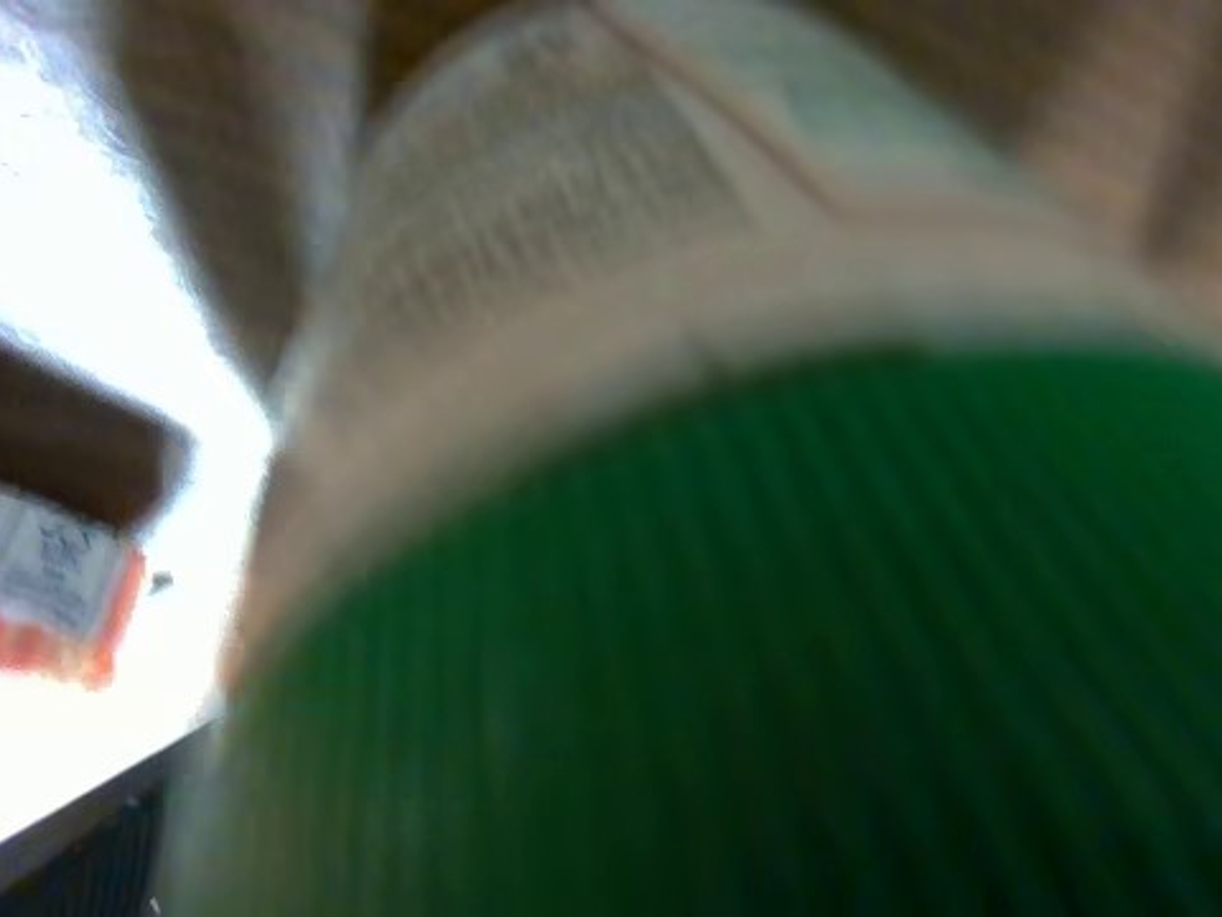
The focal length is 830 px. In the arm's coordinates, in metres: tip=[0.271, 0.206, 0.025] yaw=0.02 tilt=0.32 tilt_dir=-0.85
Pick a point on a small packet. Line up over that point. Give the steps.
Small packet: pixel (11, 576)
Going straight down, the gripper lands at: (634, 539)
Gap right in the picture ≈ -0.068 m
Gap up in the picture ≈ 0.022 m, ignoring height (the point only appears below the landing spot because of the viewpoint)
Picture right, in the arm's axes = (cos(yaw), sin(yaw)) = (cos(0.02), sin(0.02)) = (1.000, 0.020)
Picture up, in the arm's axes = (-sin(yaw), cos(yaw)) = (-0.020, 1.000)
Move = gap right × picture right + gap up × picture up = -0.068 × (1.000, 0.020) + 0.022 × (-0.020, 1.000) = (-0.068, 0.021) m
Goal = tip + move = (0.271, 0.206) + (-0.068, 0.021) = (0.203, 0.227) m
Distance to move = √((-0.068)² + 0.021²) = 0.071 m
Lined up before moving (within 0.02 m)? 0.071 ≥ 0.02, so no
